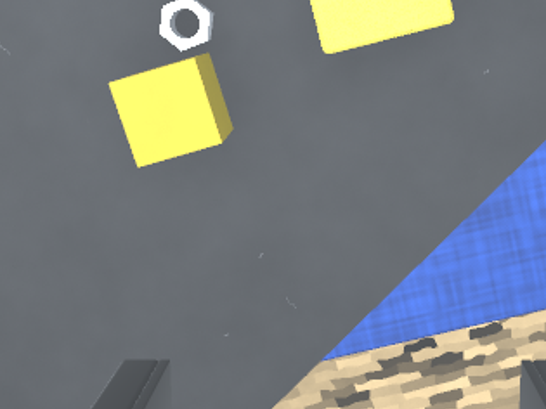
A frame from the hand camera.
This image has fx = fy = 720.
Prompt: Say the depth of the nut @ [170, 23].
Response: approximately 15.5 inches

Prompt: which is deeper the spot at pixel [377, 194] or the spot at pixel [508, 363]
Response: the spot at pixel [508, 363]

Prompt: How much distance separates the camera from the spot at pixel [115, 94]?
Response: approximately 14.6 inches

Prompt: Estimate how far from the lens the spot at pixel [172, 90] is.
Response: approximately 14.5 inches

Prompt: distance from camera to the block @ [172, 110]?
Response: approximately 14.6 inches

